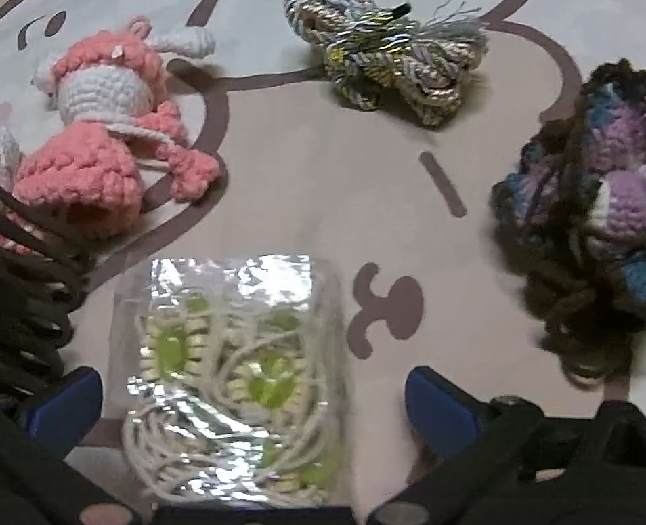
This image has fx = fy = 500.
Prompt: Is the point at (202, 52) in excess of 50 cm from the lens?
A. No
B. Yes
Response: A.

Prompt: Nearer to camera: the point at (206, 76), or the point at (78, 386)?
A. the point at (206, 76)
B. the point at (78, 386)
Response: B.

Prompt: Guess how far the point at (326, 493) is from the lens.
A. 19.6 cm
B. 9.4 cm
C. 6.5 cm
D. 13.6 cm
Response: D.

